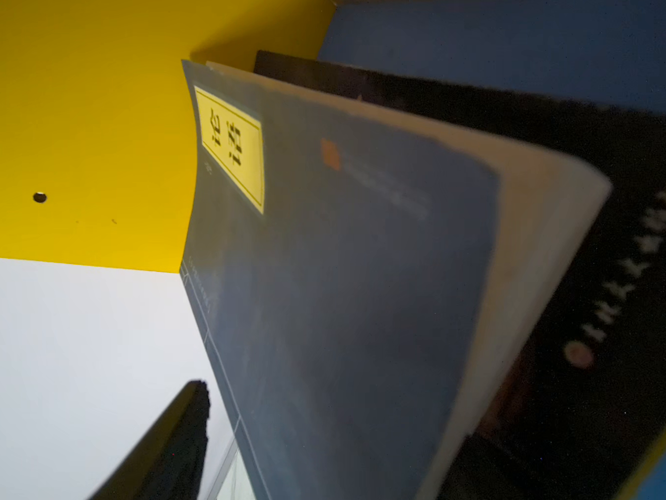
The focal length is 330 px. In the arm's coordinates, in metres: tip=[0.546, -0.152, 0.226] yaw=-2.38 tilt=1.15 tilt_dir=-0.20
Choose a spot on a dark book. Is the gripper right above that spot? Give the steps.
Dark book: pixel (663, 283)
Spot straight below the gripper: (317, 393)
Gap right in the image: about 0.077 m
Gap up in the image: about 0.022 m
Image right, in the arm's axes = (cos(yaw), sin(yaw)) = (cos(-2.38), sin(-2.38)) = (-0.724, -0.690)
Image up, in the arm's axes = (-sin(yaw), cos(yaw)) = (0.690, -0.724)
Move = gap right * image right + gap up * image up = 0.077 * (-0.724, -0.690) + 0.022 * (0.690, -0.724) = (-0.041, -0.069) m
New position = tip + move = (0.546, -0.152) + (-0.041, -0.069) = (0.505, -0.221) m
Length of the move = sqrt((-0.041)^2 + (-0.069)^2) = 0.080 m
Lined up (within 0.02 m)? 0.080 >= 0.02, so no
